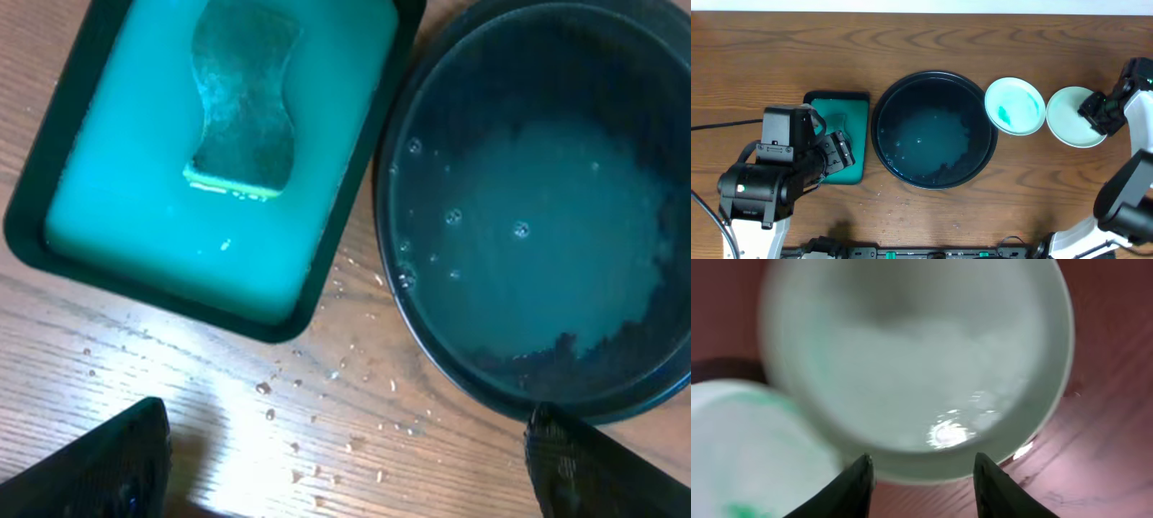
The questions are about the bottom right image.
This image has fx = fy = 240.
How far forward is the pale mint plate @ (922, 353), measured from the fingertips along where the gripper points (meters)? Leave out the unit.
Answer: 0.087
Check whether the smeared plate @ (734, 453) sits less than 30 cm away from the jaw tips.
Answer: yes
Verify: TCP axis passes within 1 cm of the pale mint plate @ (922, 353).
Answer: no
